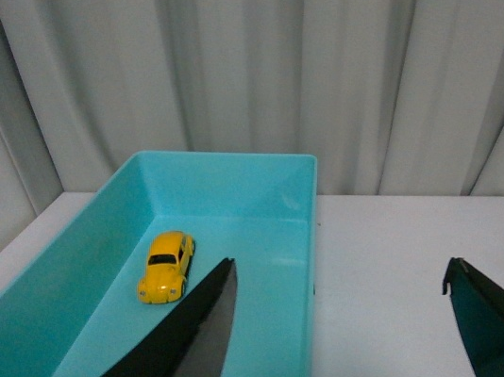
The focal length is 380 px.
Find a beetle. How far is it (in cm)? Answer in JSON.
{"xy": [167, 268], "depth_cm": 40.2}
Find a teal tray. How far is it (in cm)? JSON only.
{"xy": [284, 173], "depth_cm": 49.4}
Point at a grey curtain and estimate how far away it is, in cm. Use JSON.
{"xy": [378, 63], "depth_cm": 47.0}
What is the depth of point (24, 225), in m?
0.52
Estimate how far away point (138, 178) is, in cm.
50.0
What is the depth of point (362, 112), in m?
0.51
